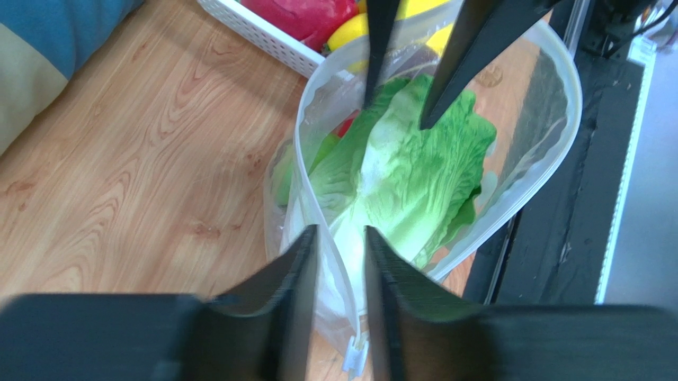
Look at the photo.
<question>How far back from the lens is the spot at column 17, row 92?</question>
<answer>28.6 centimeters</answer>
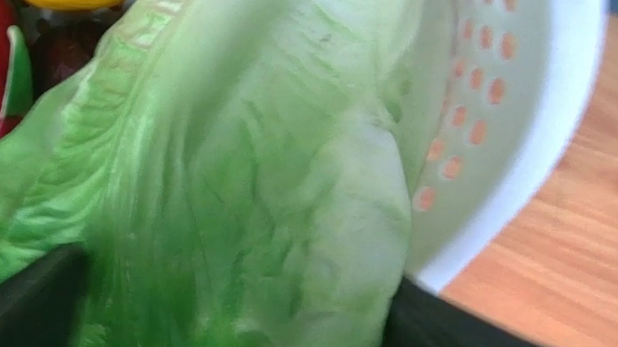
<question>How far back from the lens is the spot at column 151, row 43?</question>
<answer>12.0 centimeters</answer>
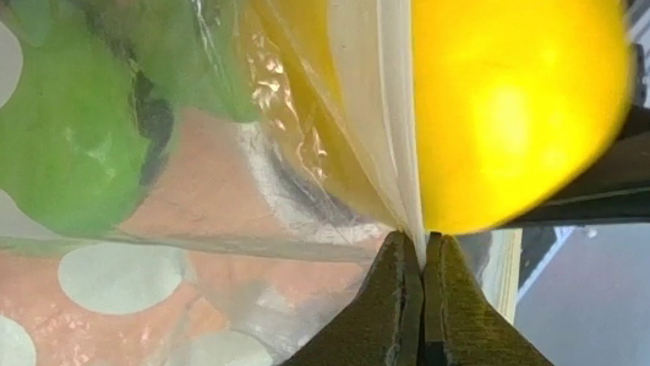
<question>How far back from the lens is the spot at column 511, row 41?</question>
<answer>13.6 centimeters</answer>
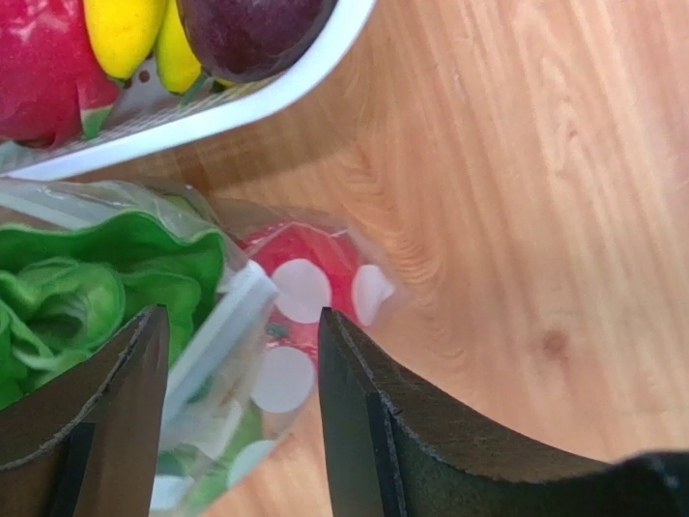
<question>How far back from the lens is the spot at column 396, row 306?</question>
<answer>33.4 centimeters</answer>
